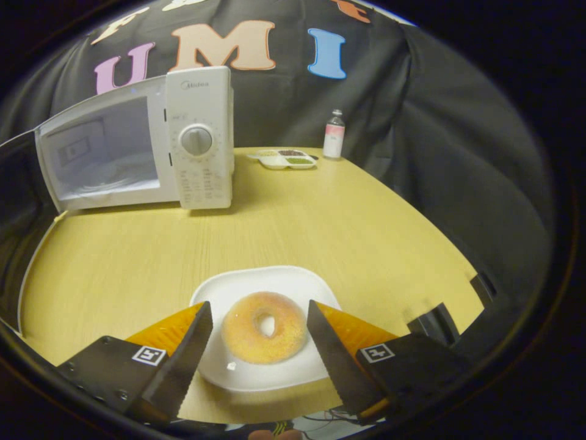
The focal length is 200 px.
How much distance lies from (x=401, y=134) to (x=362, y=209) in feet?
2.254

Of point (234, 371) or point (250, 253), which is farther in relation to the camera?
point (250, 253)

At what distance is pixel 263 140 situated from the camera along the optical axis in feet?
2.177

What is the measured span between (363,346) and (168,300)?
181 mm

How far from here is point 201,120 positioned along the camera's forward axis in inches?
7.69

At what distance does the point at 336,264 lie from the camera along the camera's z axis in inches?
9.23

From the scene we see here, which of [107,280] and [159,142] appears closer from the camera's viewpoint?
[107,280]

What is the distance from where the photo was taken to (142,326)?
11.8 cm

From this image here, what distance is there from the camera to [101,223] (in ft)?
0.733

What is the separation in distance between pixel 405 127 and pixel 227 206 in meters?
0.892

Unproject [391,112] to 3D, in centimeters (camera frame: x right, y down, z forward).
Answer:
(48.7, -55.5, 69.6)

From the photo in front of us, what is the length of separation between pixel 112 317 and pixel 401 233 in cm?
43.9

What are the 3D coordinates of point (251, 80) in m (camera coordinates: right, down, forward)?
(-0.113, -0.542, 0.494)

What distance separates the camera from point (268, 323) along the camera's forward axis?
5.70 inches

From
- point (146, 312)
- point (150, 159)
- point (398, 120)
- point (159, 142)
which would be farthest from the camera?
point (398, 120)

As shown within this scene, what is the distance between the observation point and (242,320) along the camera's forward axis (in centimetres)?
13.2

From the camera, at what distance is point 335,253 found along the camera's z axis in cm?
25.1

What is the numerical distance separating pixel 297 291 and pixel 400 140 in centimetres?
91.2

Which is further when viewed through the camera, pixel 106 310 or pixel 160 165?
pixel 160 165

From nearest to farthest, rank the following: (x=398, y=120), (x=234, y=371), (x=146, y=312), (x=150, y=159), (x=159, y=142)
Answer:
(x=234, y=371) < (x=146, y=312) < (x=159, y=142) < (x=150, y=159) < (x=398, y=120)

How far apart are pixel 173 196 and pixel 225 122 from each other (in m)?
0.169

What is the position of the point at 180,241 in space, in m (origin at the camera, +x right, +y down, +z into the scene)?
(-0.149, 0.032, 0.230)

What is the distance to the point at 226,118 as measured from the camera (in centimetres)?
20.7
